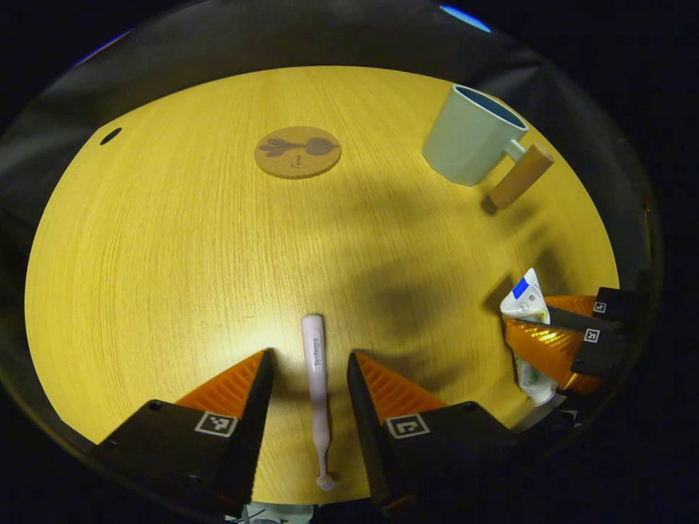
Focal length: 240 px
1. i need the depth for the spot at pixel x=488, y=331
About 6.4 inches
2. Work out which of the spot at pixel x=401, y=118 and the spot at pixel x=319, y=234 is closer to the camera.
The spot at pixel x=319, y=234
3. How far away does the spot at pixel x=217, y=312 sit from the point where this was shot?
About 5.2 inches
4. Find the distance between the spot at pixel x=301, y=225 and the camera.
About 6.6 inches
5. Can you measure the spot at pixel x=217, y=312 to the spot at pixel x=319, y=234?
About 3.8 inches
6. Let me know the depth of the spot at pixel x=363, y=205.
About 7.4 inches
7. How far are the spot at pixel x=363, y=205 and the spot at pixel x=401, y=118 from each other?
About 7.3 inches
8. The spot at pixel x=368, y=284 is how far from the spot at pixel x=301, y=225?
About 2.7 inches
